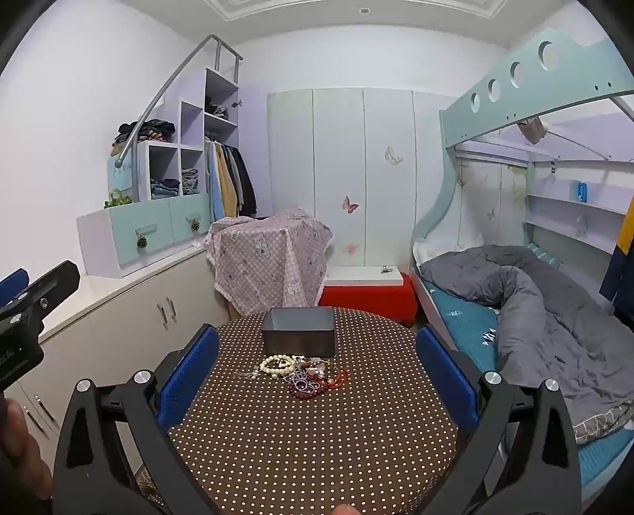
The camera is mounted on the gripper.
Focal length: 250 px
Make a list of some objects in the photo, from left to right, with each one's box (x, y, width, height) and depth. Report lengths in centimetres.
1. folded clothes: [111, 119, 65, 36], 93.4 cm
2. folded clothes: [181, 168, 18, 27], 126.6 cm
3. pink patterned cloth: [204, 209, 128, 107], 124.6 cm
4. cream bead bracelet: [260, 355, 36, 24], 41.0 cm
5. dark gray box: [262, 307, 74, 51], 44.5 cm
6. red storage bench: [319, 273, 99, 53], 162.9 cm

